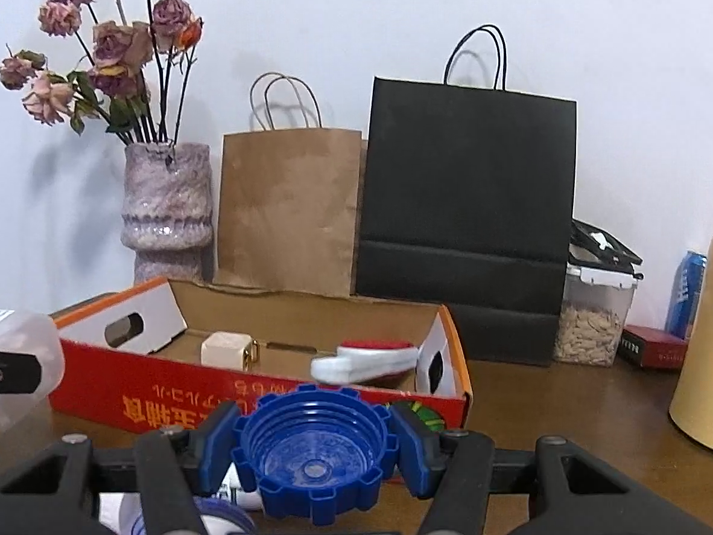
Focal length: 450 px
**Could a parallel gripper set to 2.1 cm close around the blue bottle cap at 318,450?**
nope

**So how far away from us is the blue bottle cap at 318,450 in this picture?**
12.9 cm

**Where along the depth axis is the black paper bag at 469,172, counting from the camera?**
47.7 cm

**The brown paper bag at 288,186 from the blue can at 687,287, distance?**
60.6 cm

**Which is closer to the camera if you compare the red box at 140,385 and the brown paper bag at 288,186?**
the red box

